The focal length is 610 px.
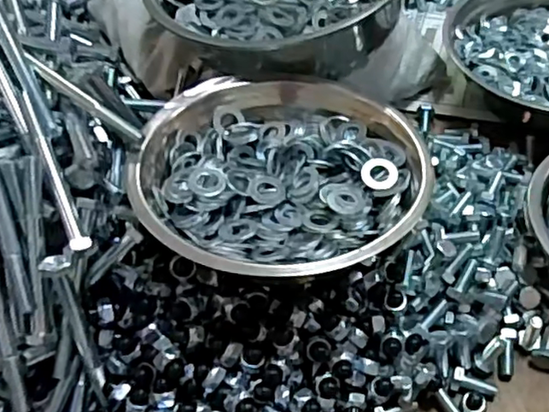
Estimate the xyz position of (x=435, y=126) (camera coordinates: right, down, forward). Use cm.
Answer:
(15.6, -7.6, 57.3)

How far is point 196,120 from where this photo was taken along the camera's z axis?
1.457 feet

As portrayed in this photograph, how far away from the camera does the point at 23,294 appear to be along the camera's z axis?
1.210 ft

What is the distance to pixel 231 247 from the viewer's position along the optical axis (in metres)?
0.37

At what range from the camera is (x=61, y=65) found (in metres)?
0.45

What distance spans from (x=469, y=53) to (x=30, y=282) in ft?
1.35

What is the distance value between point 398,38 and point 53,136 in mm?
306

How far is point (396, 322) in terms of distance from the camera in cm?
38.8

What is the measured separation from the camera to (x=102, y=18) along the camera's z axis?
0.61 m

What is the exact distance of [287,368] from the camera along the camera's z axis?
377 mm

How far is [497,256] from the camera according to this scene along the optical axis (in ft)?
1.38

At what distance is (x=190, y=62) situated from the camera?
54.7 centimetres

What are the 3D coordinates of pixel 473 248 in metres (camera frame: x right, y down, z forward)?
(0.140, 0.030, 0.411)

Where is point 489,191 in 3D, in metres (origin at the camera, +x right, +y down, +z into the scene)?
(0.167, -0.012, 0.453)
